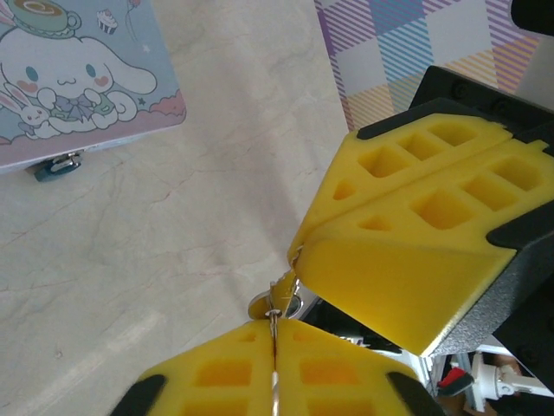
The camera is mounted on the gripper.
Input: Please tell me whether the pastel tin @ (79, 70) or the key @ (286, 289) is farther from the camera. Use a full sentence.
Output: Between the pastel tin @ (79, 70) and the key @ (286, 289), the one lying at greater depth is the pastel tin.
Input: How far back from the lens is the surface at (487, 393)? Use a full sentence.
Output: The camera's distance to the surface at (487, 393) comes out to 117.2 cm.
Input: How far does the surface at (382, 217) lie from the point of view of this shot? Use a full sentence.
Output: The z-distance from the camera to the surface at (382, 217) is 7.2 cm.
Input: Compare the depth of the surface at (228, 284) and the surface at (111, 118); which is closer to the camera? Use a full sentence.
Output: Between the surface at (228, 284) and the surface at (111, 118), the one closer to the camera is the surface at (111, 118).
